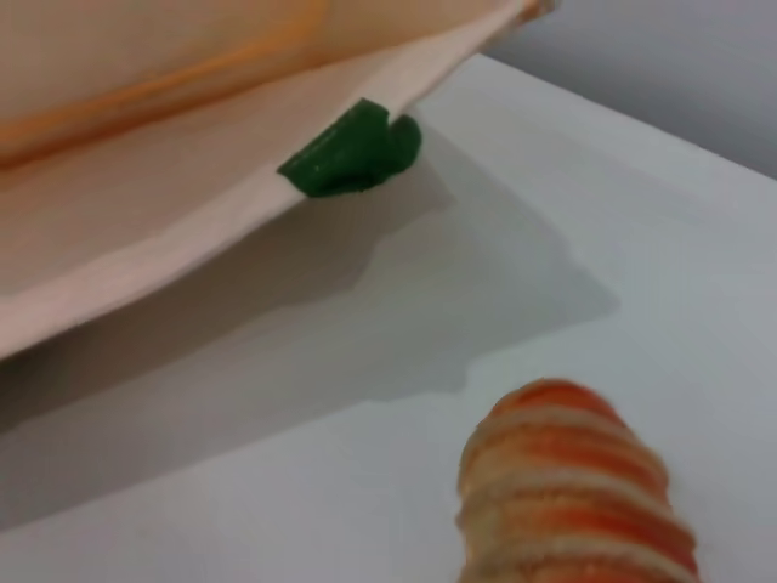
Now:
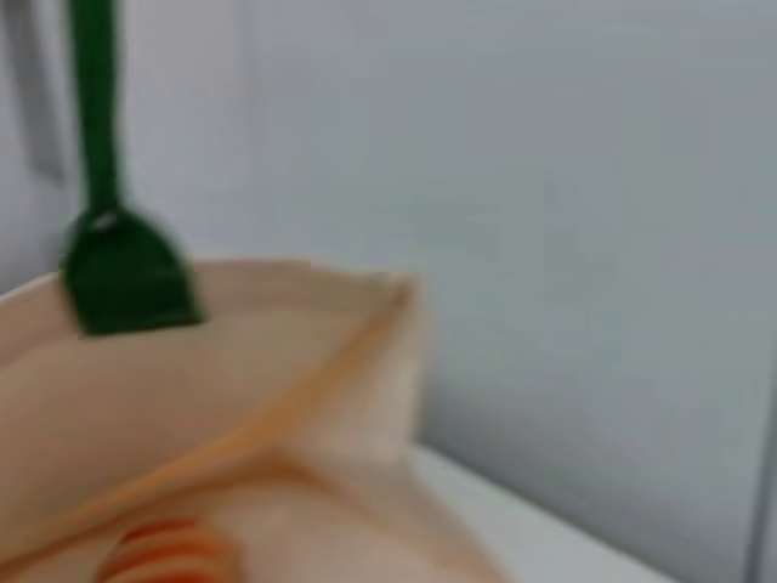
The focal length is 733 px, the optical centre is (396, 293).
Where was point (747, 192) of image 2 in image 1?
out of view
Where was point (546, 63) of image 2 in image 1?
out of view
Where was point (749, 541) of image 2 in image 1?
out of view
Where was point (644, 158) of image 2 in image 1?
out of view
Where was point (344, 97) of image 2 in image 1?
out of view
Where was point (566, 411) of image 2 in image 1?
[682, 20]
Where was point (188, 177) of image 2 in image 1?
out of view
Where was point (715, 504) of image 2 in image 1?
out of view
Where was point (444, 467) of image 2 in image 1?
[544, 90]
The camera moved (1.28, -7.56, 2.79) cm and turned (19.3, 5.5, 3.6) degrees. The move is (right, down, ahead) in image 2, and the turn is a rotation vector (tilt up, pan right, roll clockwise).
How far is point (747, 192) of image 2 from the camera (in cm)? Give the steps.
Match in image 1: out of view, so can't triangulate
Depth by eye ≈ 30.5 cm
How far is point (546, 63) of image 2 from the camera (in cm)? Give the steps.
Match in image 1: out of view, so can't triangulate
Depth by eye ≈ 34.4 cm
